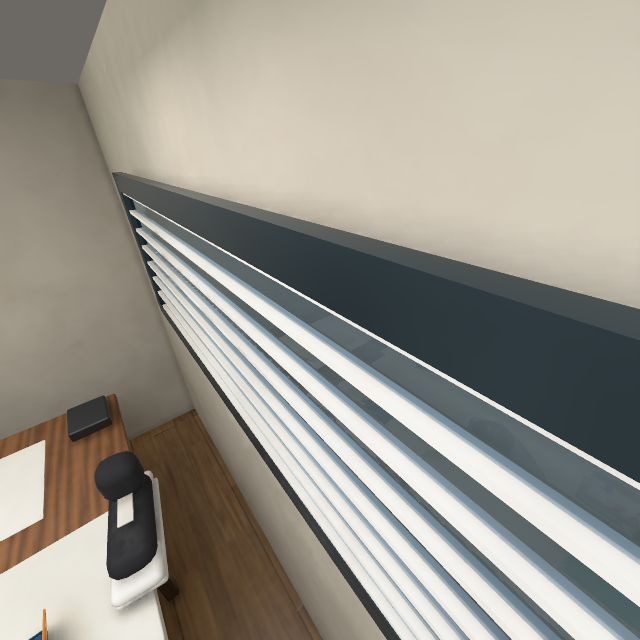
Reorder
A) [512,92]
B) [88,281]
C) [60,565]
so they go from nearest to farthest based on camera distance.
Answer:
[512,92] → [60,565] → [88,281]

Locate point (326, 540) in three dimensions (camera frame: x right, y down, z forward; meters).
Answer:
(0.011, 0.388, 0.514)

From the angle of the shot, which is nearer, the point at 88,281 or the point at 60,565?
the point at 60,565

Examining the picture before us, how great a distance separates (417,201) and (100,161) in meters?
2.046

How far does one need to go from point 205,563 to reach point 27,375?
1.543m

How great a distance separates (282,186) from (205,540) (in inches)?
83.52

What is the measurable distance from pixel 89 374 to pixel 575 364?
2.539 m

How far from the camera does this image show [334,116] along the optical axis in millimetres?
269

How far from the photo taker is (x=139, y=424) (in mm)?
2366

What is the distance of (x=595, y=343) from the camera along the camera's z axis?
11.7 centimetres

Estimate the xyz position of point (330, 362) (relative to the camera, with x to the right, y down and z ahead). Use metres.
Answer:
(0.011, 0.043, 0.293)

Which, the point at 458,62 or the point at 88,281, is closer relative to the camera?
the point at 458,62

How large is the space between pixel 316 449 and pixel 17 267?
2042 mm

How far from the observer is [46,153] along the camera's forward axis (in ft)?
4.853

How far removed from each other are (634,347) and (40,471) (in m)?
2.011

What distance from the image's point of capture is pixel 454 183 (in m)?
0.206

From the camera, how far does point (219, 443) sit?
6.583ft

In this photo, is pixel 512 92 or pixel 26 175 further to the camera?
pixel 26 175

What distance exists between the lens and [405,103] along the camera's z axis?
0.214m

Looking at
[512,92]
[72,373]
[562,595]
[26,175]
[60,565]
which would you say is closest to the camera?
[512,92]

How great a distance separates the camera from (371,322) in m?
0.220

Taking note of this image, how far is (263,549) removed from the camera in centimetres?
169.8

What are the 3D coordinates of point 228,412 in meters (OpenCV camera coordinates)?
(-0.401, 0.405, 1.282)
